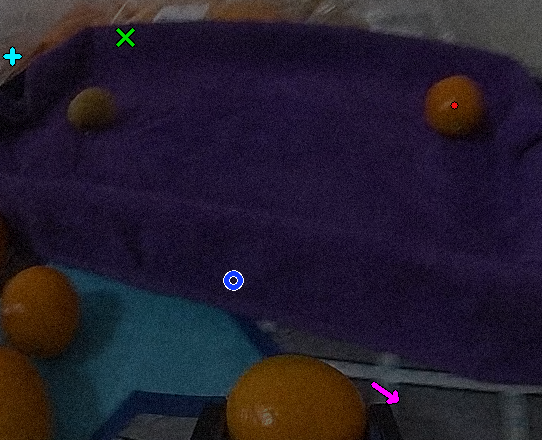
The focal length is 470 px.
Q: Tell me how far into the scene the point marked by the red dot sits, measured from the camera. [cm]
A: Approx. 23.0 centimetres.
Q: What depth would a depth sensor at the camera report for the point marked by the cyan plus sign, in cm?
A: Approx. 34.3 centimetres.
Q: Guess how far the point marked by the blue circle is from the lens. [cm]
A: Approx. 15.8 centimetres.
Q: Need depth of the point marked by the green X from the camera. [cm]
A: Approx. 34.2 centimetres.
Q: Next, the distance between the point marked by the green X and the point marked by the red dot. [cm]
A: Approx. 25.1 centimetres.
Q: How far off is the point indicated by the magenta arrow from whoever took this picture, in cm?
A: Approx. 13.4 centimetres.
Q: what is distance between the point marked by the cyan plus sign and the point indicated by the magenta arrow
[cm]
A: Approx. 38.7 centimetres.
